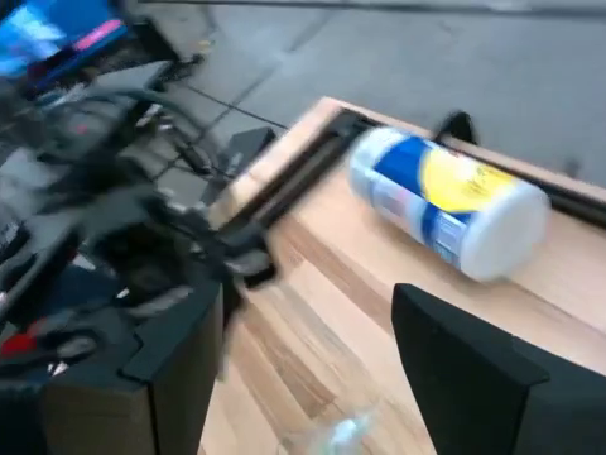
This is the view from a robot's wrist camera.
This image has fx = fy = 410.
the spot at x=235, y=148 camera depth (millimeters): 2111
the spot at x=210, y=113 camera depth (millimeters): 3133
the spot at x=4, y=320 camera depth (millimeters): 849
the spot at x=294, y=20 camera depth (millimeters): 3408
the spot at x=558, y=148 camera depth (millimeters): 1556
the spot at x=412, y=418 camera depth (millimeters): 416
